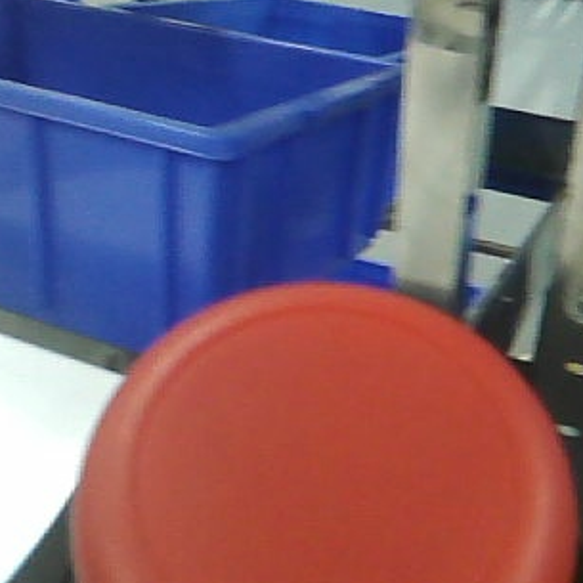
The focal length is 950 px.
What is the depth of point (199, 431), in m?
0.080
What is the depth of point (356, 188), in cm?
77.4
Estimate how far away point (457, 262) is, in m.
0.525
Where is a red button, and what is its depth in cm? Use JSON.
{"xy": [325, 536], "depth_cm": 7.4}
